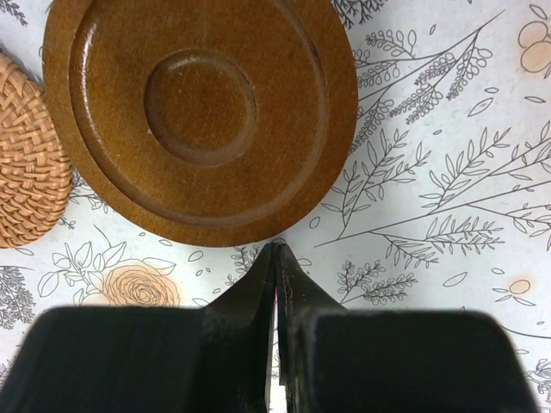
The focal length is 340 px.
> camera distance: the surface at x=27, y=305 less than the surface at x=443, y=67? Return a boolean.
False
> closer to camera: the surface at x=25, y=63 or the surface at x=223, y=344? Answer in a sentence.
I'd say the surface at x=223, y=344.
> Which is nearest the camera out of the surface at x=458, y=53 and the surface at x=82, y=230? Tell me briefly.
The surface at x=458, y=53.
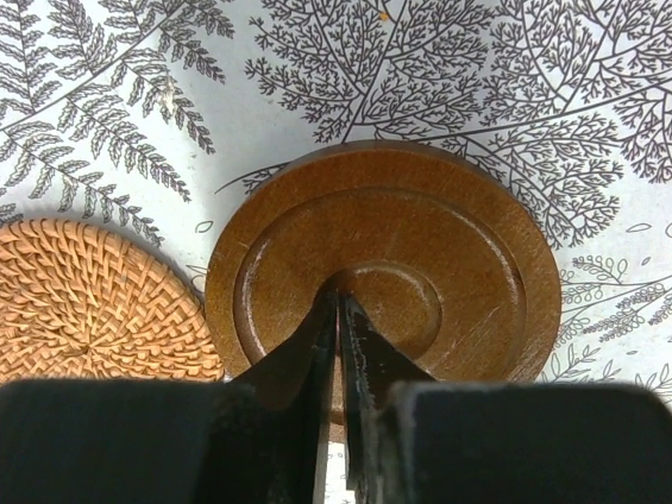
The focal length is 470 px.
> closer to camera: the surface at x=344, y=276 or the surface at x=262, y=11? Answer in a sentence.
I'd say the surface at x=262, y=11.
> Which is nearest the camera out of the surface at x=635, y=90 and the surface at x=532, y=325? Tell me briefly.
The surface at x=635, y=90.
